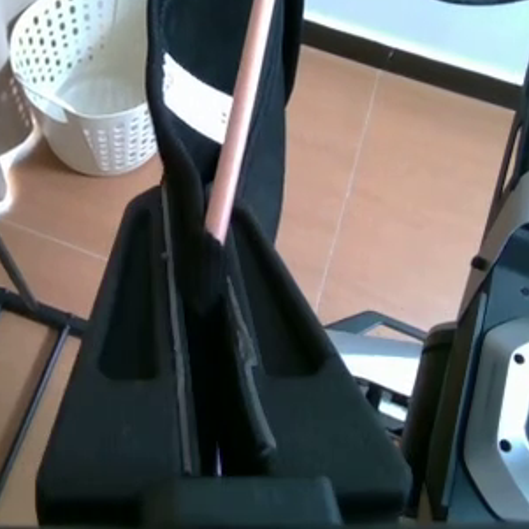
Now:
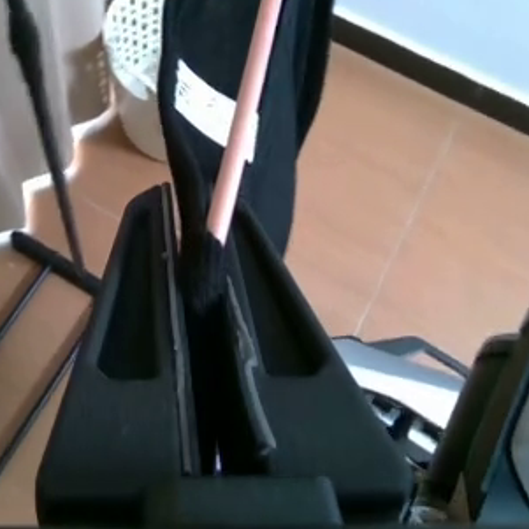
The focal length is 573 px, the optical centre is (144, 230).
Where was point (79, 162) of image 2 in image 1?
[14, 191]
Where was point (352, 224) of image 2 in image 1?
[293, 205]
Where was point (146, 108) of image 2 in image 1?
[67, 127]
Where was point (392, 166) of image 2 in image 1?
[322, 141]
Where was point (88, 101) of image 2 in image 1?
[10, 128]
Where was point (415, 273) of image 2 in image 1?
[362, 243]
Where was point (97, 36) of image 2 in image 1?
[5, 63]
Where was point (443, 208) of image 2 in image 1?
[377, 174]
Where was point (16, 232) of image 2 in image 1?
out of view
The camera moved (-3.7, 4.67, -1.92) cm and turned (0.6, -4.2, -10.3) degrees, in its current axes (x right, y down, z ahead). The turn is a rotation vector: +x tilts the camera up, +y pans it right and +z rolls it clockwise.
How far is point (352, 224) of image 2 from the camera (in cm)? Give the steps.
In image 1: (293, 205)
Lens distortion: small
Without the rotation = (293, 205) rotated by (-0.6, 4.2, 10.3) degrees = (340, 242)
Parallax in y = 242 − 224 = 18 px
Pixels from centre = 242 − 230 = 12 px
Depth = (focal length × move down − pixels from centre × move ahead) / parallax = (573 × 4.67 − 12 × (-1.92)) / 18 = (2675.91 − (-23.04)) / 18 = 2698.95 / 18 = 149.9 cm
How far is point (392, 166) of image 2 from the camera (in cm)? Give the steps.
In image 1: (322, 141)
Lens distortion: small
Without the rotation = (322, 141) rotated by (-0.6, 4.2, 10.3) degrees = (382, 183)
Parallax in y = 183 − 166 = 17 px
Pixels from centre = 183 − 230 = -47 px
Depth = (focal length × move down − pixels from centre × move ahead) / parallax = (573 × 4.67 − (-47) × (-1.92)) / 17 = (2675.91 − 90.24) / 17 = 2585.67 / 17 = 152.1 cm
